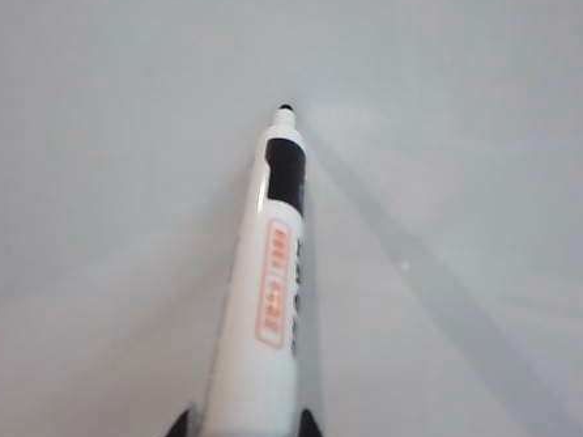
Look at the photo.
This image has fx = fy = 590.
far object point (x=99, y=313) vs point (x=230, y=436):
point (x=99, y=313)
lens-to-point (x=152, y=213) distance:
9.3 inches
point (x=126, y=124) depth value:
9.1 inches
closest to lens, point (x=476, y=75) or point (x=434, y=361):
point (x=476, y=75)
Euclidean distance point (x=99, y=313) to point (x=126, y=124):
3.4 inches
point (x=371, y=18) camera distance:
7.0 inches
